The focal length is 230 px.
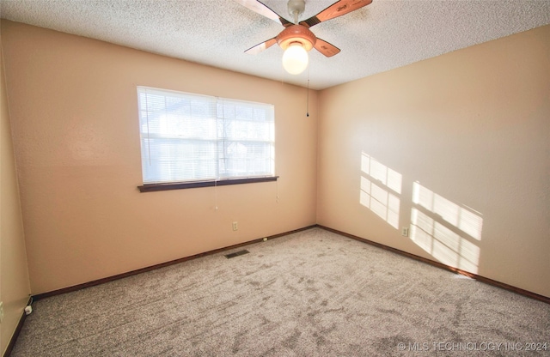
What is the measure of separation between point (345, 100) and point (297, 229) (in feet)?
7.65

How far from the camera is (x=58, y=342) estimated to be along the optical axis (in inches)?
66.4

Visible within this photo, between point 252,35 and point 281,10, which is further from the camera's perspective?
point 252,35

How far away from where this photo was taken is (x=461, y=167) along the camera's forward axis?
8.64 ft

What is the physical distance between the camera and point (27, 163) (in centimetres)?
212

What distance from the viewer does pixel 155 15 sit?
6.43 ft

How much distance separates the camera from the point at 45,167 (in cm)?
220

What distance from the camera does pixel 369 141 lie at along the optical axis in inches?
138

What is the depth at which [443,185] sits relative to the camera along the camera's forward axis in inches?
109

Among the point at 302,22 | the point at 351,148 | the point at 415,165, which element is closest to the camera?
the point at 302,22

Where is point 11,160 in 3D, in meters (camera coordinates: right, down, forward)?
(-2.25, -0.16, 2.00)

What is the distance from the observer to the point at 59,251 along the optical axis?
227cm

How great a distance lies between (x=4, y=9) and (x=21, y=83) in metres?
0.56

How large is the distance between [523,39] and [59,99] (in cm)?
440

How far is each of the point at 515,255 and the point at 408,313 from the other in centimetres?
135

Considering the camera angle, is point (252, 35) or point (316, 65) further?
point (316, 65)

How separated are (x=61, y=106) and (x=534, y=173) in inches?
177

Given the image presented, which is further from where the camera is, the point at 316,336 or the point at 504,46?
the point at 504,46

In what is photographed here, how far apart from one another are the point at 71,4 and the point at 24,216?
1863 millimetres

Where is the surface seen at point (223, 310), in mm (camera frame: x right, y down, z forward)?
(-444, 1144, 2031)

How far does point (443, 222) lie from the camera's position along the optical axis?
2.78m

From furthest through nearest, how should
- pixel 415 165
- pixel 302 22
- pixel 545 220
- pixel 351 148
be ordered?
pixel 351 148, pixel 415 165, pixel 545 220, pixel 302 22

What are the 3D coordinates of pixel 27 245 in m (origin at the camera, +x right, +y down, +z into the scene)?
(-2.27, 0.61, 2.15)
